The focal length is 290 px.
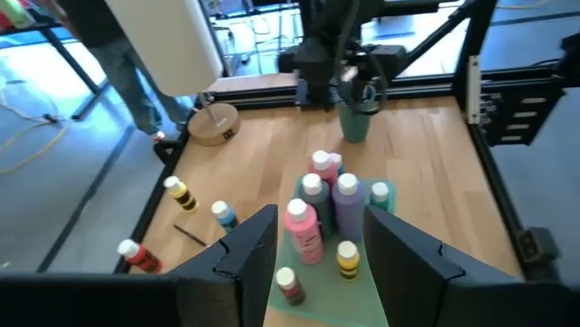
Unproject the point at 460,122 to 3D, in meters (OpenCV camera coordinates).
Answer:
(0.398, -0.105, 0.689)

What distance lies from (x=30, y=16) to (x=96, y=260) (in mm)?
1684

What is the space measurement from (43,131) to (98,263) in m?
1.684

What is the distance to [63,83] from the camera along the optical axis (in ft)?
9.896

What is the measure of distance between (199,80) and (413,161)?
0.503 m

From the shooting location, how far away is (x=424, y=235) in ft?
0.259

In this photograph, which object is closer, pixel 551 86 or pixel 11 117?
pixel 551 86

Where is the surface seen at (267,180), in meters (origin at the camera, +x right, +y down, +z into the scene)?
(-0.057, 0.032, 0.678)

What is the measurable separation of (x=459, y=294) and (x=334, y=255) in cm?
50.6

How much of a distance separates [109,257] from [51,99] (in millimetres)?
2186

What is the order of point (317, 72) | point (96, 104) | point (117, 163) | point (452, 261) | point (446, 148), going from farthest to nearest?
point (96, 104)
point (117, 163)
point (446, 148)
point (317, 72)
point (452, 261)

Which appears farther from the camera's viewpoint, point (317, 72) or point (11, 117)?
point (11, 117)

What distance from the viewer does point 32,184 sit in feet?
6.941

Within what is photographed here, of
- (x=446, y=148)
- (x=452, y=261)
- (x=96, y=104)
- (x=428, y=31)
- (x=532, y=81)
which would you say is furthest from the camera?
(x=96, y=104)

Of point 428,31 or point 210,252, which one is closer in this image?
point 210,252

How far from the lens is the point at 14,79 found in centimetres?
329.3

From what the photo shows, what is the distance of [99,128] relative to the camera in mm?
2437

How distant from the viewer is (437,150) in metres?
0.648

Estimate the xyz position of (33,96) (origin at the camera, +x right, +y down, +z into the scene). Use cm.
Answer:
(-263.1, -70.5, 293.9)

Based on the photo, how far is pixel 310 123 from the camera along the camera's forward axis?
2.544 feet

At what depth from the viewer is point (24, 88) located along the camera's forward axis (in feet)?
10.125

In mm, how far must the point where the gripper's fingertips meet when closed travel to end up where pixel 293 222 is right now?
333

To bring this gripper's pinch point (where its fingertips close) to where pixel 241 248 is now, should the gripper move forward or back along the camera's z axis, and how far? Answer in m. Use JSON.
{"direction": "back", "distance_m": 0.039}

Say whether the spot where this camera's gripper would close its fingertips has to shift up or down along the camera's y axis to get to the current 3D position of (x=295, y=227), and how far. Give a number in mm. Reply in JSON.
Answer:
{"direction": "down", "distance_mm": 71}

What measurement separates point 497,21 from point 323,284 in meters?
2.891

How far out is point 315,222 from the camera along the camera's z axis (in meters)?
0.442

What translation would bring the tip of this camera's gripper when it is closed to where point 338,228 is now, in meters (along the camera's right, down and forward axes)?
(0.072, 0.092, 0.418)
